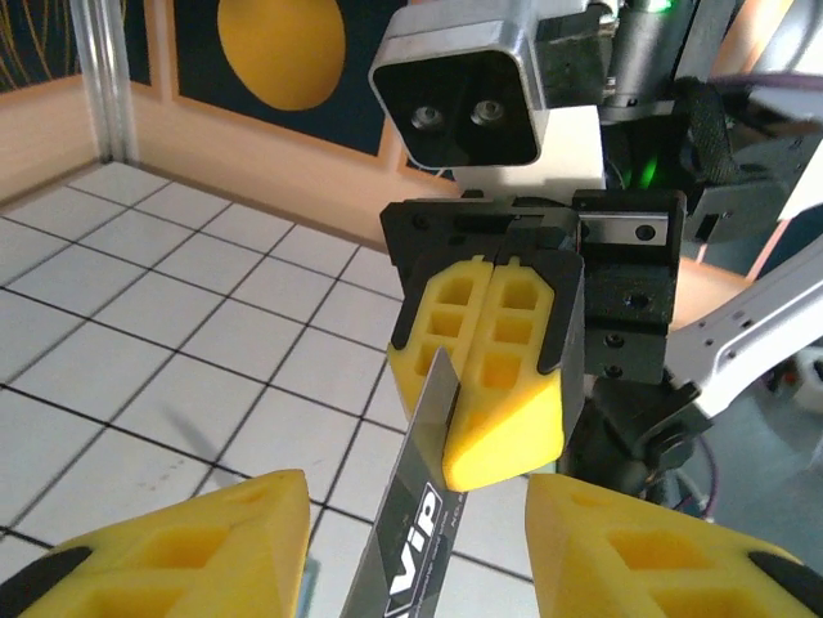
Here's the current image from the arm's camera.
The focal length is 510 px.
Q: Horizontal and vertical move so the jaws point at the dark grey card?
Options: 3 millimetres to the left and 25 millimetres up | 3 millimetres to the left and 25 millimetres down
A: 3 millimetres to the left and 25 millimetres down
